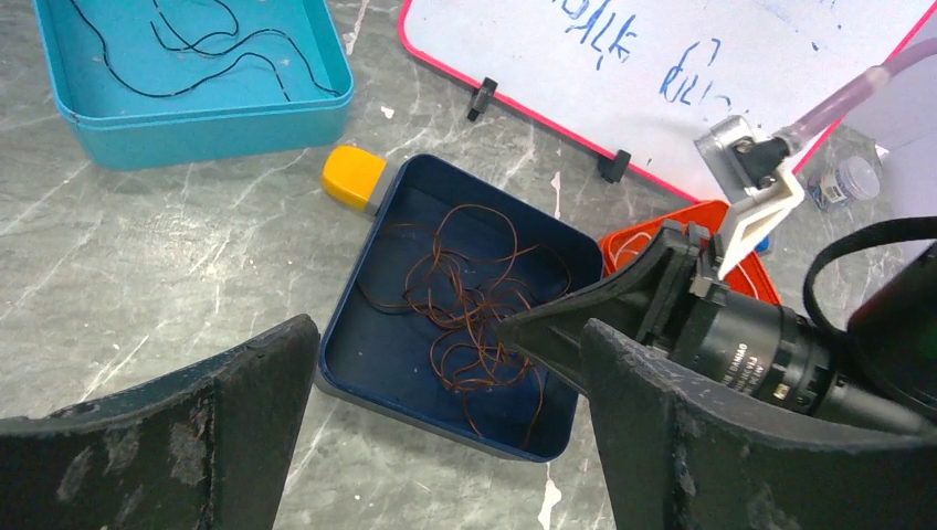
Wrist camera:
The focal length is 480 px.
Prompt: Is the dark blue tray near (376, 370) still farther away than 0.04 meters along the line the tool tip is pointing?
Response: yep

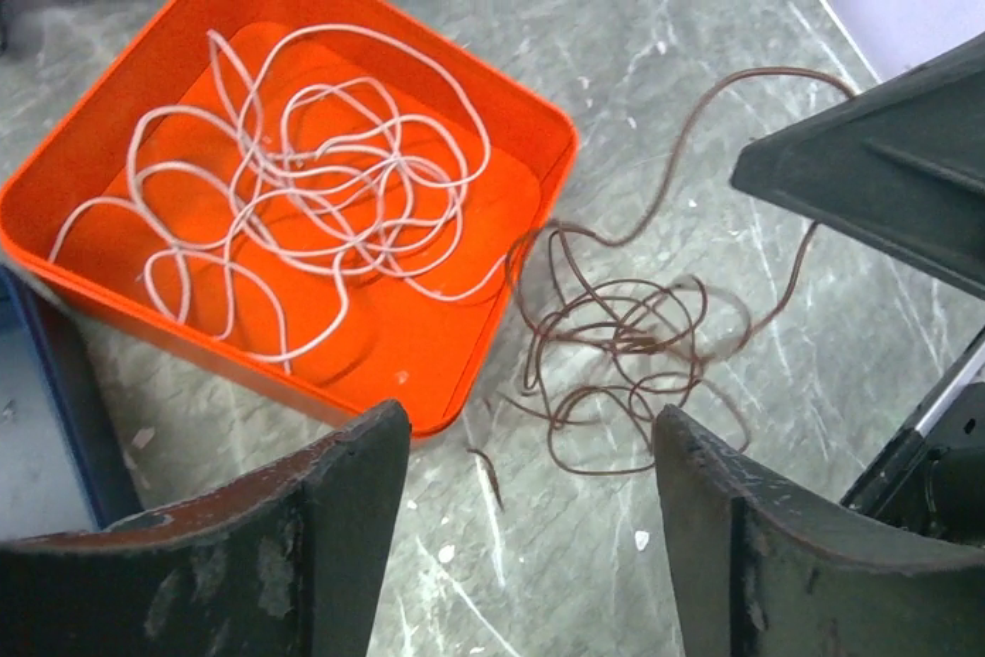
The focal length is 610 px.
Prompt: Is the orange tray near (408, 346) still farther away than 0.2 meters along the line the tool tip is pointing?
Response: nope

